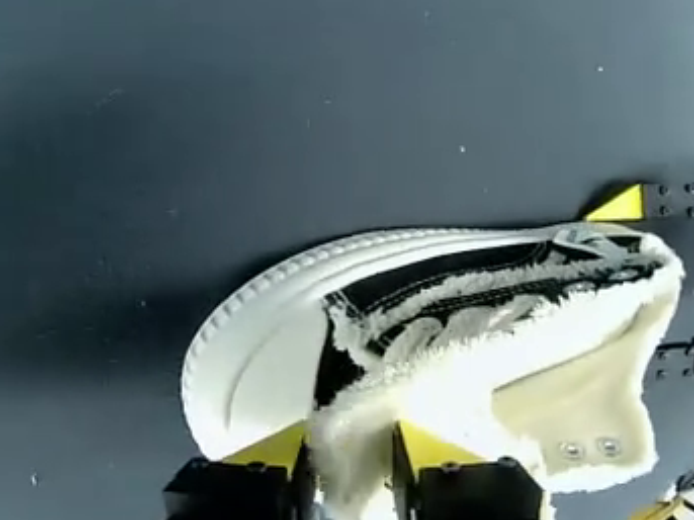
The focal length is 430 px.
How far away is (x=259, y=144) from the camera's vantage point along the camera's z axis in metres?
0.169

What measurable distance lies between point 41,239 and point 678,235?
403mm

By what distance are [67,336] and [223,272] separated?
7.7cm

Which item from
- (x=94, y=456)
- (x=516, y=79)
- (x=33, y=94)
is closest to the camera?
(x=33, y=94)

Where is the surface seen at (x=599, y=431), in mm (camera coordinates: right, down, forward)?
(108, 74, 150)

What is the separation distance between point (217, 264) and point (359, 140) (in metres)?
0.080

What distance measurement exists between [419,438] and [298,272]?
0.299 ft

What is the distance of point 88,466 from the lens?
0.528 ft

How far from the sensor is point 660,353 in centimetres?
20.4

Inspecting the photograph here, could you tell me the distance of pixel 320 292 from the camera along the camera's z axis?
0.563 feet

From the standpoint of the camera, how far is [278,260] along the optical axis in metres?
0.177

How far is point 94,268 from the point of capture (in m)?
0.155

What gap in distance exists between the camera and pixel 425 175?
0.192 metres

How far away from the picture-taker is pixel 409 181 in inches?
7.46

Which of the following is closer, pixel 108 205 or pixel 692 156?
pixel 108 205

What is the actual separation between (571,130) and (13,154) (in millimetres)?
283

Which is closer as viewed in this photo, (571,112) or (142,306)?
(142,306)

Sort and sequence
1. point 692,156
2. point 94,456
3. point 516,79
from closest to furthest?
1. point 94,456
2. point 516,79
3. point 692,156

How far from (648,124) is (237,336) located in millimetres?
294

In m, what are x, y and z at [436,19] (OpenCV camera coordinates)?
(0.043, -0.119, 0.183)

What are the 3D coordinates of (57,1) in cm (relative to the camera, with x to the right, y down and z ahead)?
(-13.0, -11.7, 13.2)

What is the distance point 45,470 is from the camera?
15.4 cm

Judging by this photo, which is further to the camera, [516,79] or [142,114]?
[516,79]
